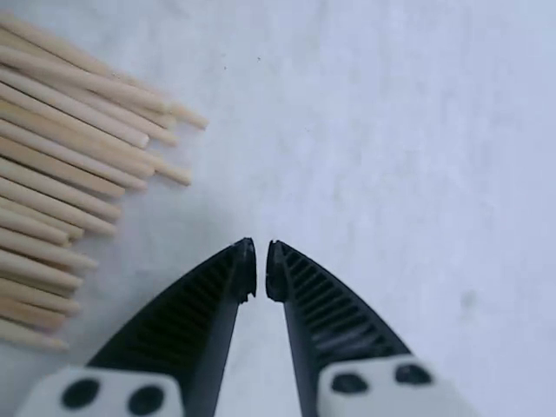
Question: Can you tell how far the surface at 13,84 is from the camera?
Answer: 0.137 m

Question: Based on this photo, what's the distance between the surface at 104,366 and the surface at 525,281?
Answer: 0.178 m

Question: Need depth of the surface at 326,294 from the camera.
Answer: 0.105 m

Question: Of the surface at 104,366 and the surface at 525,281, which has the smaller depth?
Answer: The surface at 104,366

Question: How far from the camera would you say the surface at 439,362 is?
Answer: 0.163 m

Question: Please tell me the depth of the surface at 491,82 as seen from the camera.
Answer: 0.198 m

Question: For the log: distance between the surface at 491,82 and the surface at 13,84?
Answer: 0.209 m

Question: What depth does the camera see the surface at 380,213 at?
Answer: 0.169 m

